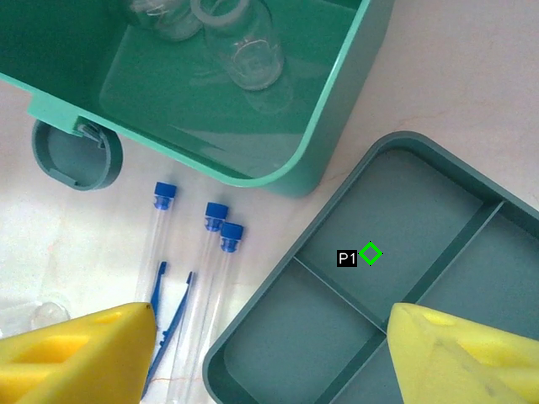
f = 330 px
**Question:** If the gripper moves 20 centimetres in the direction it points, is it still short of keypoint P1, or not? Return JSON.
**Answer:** {"value": false}

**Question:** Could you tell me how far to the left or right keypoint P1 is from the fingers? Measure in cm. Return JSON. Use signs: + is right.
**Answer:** {"right_cm": 6.7}

